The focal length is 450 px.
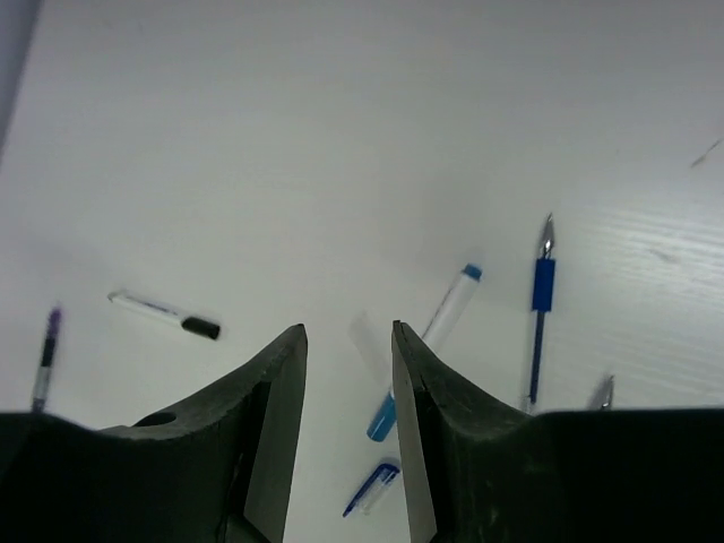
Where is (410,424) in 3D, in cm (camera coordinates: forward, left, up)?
(8.8, -0.9, -3.0)

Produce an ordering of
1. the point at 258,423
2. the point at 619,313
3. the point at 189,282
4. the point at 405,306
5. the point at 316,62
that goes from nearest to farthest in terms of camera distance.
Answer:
the point at 258,423
the point at 619,313
the point at 405,306
the point at 316,62
the point at 189,282

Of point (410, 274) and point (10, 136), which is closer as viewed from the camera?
point (410, 274)

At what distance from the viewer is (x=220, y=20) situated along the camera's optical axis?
384 mm

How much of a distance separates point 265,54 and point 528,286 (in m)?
0.273

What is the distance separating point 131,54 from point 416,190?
13.13 inches

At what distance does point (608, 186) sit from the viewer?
0.244m

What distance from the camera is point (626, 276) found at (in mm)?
235

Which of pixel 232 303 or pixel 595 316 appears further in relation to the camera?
pixel 232 303

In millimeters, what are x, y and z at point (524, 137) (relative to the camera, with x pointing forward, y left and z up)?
(266, -96, 82)

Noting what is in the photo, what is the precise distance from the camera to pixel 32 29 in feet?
1.662

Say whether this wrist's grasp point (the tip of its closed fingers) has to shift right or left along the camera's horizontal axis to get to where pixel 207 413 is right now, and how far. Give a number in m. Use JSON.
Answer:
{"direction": "left", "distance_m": 0.022}

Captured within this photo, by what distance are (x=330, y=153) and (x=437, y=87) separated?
3.35 inches

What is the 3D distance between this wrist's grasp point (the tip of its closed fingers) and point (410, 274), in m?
0.142

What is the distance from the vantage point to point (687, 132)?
0.760 ft

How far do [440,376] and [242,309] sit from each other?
26.3 centimetres

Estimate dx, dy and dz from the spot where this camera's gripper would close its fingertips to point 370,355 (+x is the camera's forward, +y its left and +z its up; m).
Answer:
(0.140, -0.009, -0.033)

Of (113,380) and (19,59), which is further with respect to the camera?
(19,59)

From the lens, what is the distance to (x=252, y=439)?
0.255 feet

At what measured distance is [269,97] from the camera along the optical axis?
351 millimetres

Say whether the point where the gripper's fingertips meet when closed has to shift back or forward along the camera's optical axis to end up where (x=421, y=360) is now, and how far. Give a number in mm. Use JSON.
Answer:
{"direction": "back", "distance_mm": 43}

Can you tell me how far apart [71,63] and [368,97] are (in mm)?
361

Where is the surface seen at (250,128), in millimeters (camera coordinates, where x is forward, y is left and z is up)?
(355, 90, 116)

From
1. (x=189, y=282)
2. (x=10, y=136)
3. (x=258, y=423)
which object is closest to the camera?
(x=258, y=423)

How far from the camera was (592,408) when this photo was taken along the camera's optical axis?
9.35 inches

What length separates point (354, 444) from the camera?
28.6 cm

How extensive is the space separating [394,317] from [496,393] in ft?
0.249
